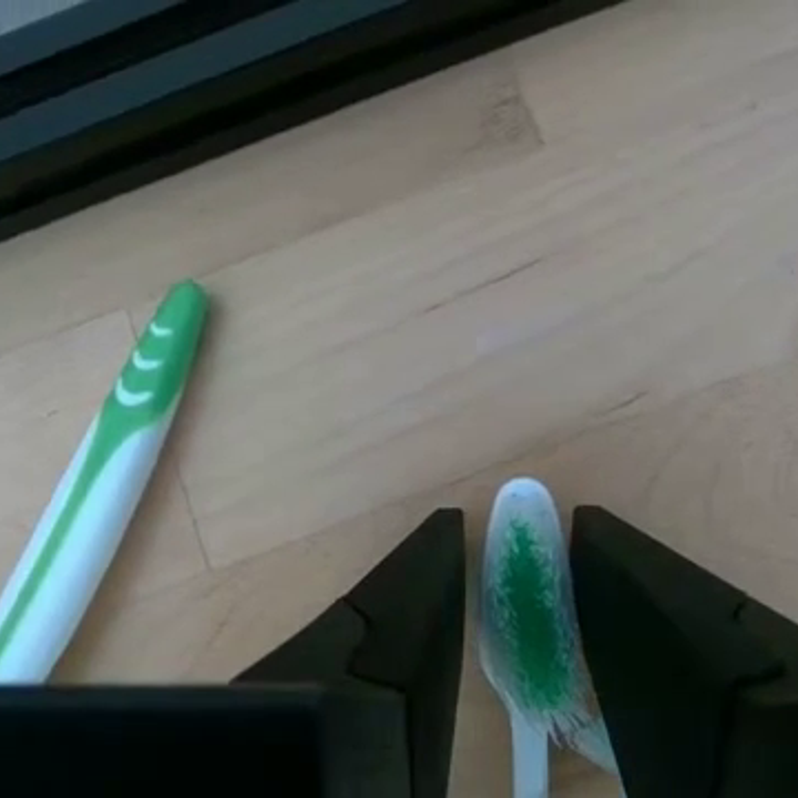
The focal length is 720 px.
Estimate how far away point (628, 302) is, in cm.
11.7
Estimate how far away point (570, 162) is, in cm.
12.0
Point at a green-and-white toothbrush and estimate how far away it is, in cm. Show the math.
Position in the image: (54, 579)
Edge pixels: (65, 476), (133, 511)
Size in the image = √((133 − 65)² + (511 − 476)²) = 76 px
Actual size ≈ 1.3 cm
Depth = focal length × actual size ÷ size in the image = 720 × 1.3 ÷ 76 = 12.3 cm
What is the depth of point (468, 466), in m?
0.116
